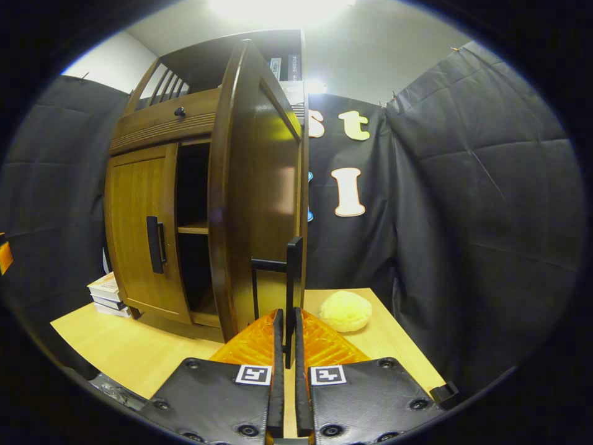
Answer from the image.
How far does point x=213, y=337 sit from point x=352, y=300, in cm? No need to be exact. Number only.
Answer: 44
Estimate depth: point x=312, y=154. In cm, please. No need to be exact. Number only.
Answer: 111
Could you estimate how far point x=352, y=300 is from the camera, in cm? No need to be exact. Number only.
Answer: 55
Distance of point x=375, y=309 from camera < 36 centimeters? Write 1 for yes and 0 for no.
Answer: 0
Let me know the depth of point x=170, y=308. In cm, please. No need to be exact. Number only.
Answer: 40
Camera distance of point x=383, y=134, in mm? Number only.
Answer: 1113
